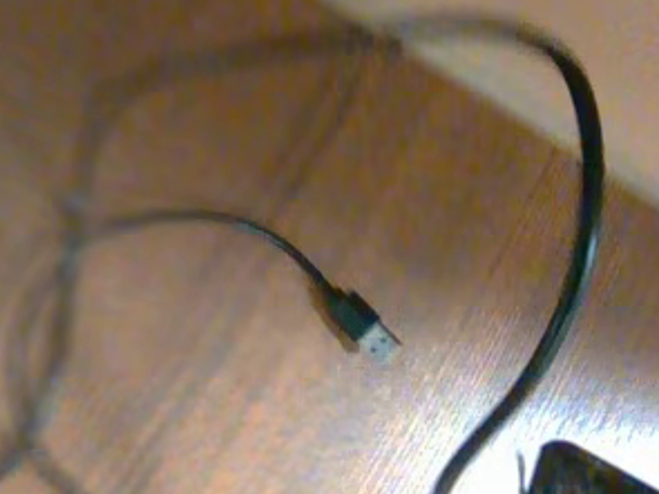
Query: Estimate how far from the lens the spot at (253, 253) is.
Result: 11.9 inches
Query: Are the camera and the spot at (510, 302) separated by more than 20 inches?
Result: no
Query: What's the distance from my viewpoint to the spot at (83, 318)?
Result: 11.1 inches
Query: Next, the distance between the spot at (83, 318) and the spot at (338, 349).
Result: 4.1 inches
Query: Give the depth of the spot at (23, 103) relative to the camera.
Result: 11.1 inches
